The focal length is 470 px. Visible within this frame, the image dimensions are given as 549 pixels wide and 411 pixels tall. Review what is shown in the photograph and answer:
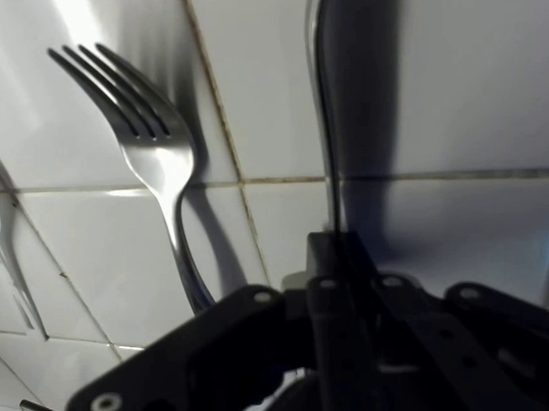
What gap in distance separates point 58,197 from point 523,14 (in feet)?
0.579

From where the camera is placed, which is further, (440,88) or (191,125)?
(191,125)

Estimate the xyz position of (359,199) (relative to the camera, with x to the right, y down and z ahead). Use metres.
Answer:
(0.028, -0.002, 0.157)

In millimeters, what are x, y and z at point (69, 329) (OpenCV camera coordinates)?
(-120, 73, 268)

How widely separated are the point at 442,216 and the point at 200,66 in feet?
0.295

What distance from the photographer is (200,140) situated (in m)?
0.158

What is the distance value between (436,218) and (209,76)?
0.085m

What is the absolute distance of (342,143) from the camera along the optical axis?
0.145 metres

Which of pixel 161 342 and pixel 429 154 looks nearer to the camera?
pixel 161 342

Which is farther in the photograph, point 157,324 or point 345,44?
point 157,324

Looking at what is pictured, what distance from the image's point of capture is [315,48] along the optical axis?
124mm

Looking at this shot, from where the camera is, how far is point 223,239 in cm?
18.5

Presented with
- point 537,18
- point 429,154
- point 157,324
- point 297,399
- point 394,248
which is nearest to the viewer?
point 297,399

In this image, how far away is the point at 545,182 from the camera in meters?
0.137

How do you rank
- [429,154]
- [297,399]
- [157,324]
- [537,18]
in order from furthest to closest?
1. [157,324]
2. [429,154]
3. [537,18]
4. [297,399]

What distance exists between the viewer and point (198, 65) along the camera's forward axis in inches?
5.52

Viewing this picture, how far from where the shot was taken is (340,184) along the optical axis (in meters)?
0.155

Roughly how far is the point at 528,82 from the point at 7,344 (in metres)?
0.328

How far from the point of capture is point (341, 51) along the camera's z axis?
127 mm

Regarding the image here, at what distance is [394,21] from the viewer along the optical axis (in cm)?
12.0

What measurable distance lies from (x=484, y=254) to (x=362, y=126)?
6.2cm

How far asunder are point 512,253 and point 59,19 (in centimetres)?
16.2

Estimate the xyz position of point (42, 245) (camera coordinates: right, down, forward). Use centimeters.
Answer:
(-11.2, 1.9, 22.1)
